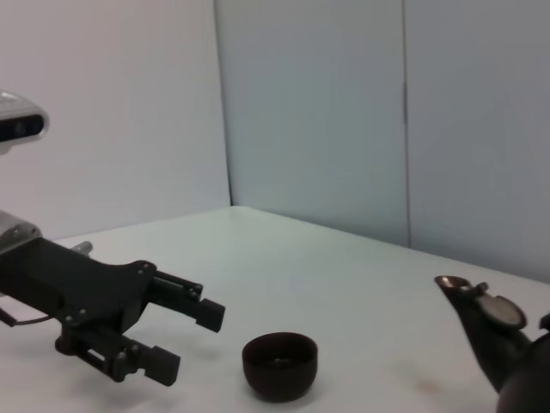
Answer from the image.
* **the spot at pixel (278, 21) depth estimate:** 0.761 meters
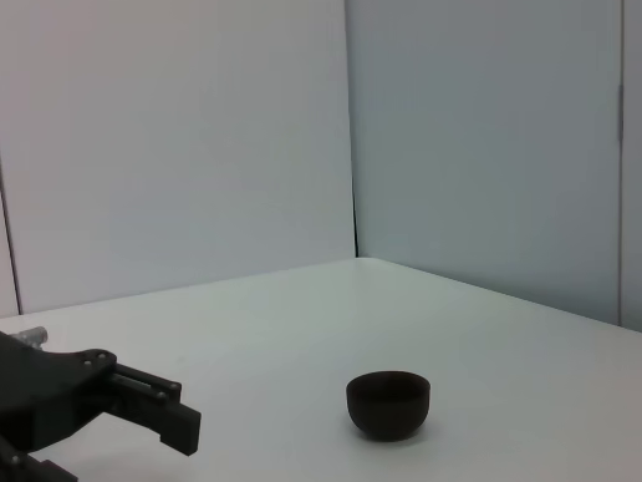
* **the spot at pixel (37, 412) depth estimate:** 0.333 meters
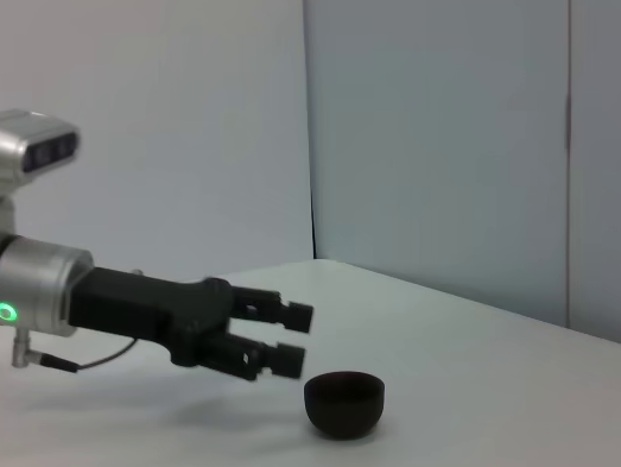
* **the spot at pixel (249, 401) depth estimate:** 0.506 meters
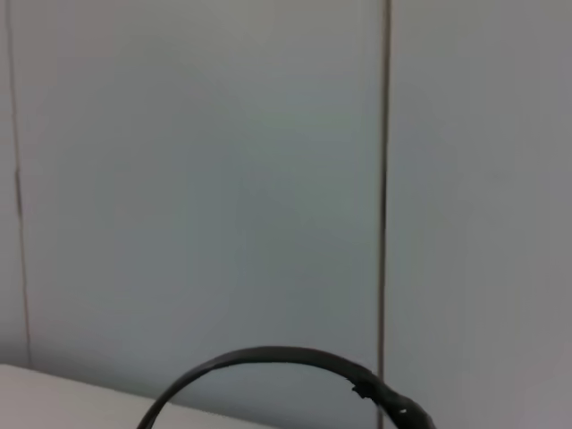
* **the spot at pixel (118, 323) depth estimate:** 0.534 meters
